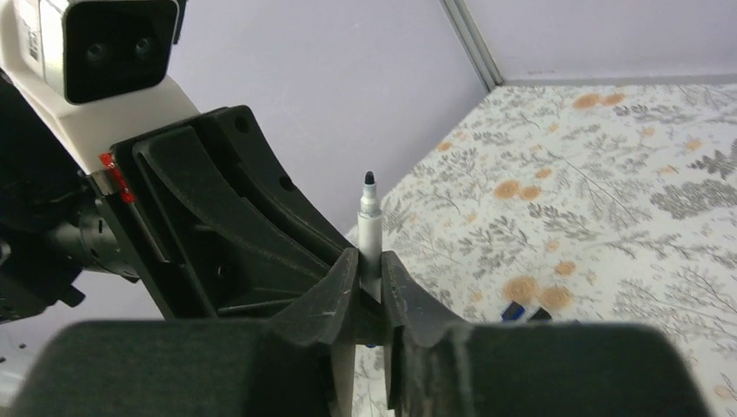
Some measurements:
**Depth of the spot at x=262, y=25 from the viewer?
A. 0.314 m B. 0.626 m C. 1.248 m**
B

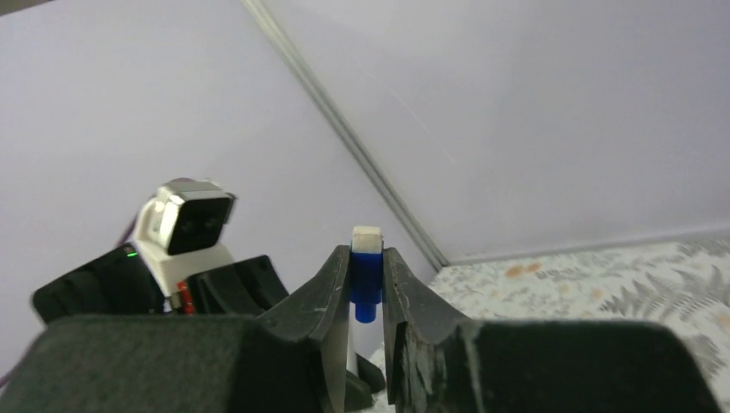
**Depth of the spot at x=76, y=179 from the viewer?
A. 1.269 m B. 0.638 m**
B

